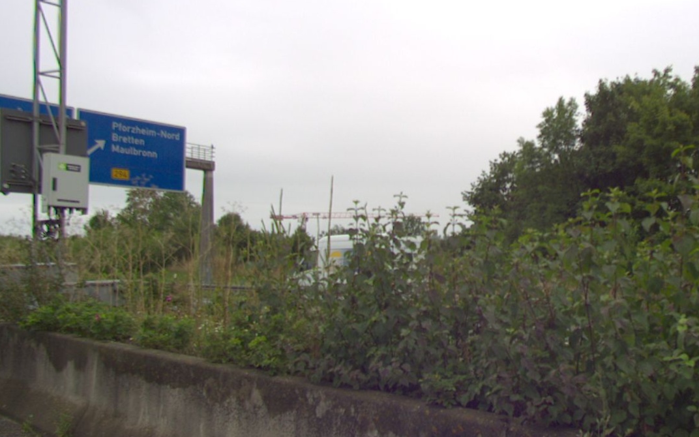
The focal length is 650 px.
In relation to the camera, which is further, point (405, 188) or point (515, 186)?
point (515, 186)

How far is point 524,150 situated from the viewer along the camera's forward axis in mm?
35506

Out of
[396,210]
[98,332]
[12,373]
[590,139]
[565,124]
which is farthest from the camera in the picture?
[565,124]

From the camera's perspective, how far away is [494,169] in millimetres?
42255

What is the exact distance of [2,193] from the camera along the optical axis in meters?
9.50

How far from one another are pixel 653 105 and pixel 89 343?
103 ft

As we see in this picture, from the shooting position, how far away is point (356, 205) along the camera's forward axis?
11.8ft

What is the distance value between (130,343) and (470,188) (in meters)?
39.2

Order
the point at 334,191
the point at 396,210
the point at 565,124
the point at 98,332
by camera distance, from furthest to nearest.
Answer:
1. the point at 565,124
2. the point at 98,332
3. the point at 334,191
4. the point at 396,210

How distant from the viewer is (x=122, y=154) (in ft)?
138

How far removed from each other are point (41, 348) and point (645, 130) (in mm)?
30616

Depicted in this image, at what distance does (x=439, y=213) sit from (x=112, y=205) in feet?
13.6

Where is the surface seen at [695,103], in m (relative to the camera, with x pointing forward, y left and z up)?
(32.56, -18.25, 5.94)

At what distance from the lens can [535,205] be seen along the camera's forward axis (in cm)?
4173

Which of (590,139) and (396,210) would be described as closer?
(396,210)

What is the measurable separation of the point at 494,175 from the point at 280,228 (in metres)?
39.3

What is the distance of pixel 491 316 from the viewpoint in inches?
138

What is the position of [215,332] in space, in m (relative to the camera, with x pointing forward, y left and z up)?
(5.00, 0.98, -0.84)

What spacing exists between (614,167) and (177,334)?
101ft

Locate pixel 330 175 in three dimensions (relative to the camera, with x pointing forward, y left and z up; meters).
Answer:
(3.91, 0.10, 0.25)

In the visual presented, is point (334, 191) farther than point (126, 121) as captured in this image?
No

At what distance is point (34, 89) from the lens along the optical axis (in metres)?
9.67

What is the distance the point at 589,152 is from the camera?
34162 millimetres
